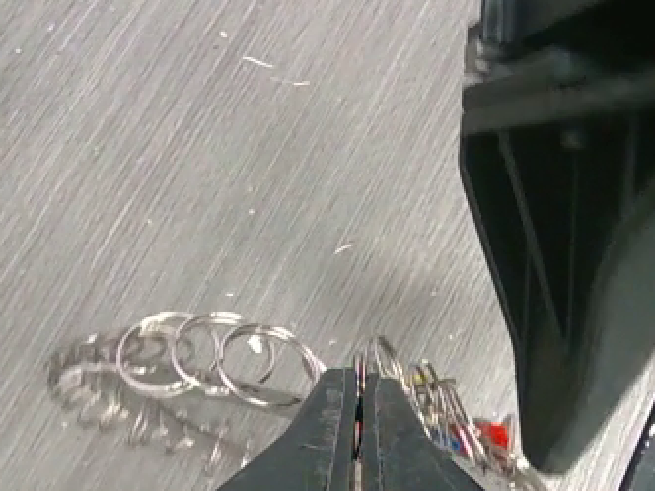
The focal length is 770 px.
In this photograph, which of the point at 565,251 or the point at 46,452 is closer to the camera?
the point at 565,251

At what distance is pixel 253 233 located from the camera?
0.399 m

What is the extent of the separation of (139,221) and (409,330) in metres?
0.147

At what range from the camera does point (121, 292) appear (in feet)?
1.268

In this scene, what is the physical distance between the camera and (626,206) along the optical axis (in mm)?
125

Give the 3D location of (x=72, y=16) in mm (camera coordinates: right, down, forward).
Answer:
(-138, -123, 433)

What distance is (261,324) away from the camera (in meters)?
0.381

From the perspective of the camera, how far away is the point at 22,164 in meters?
0.405

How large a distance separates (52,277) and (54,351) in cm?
3.8

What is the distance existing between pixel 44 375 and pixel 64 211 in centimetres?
8.3

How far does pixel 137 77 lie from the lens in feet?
1.388

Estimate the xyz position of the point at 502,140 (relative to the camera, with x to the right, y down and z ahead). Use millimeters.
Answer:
(33, -20, 147)

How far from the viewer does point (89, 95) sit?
419 millimetres

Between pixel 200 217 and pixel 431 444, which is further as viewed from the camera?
pixel 200 217

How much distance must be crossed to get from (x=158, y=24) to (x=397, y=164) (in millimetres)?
151

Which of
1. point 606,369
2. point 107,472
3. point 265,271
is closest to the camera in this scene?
point 606,369

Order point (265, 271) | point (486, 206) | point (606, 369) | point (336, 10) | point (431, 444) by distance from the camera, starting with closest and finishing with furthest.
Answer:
point (431, 444) < point (606, 369) < point (486, 206) < point (265, 271) < point (336, 10)

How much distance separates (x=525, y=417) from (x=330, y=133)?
27.0cm

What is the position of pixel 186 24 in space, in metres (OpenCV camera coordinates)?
(-0.076, -0.120, 0.434)

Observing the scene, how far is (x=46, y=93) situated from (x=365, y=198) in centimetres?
17.6

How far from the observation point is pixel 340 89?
1.398 feet

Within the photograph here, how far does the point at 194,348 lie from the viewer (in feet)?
1.249

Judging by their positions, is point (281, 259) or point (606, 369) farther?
point (281, 259)
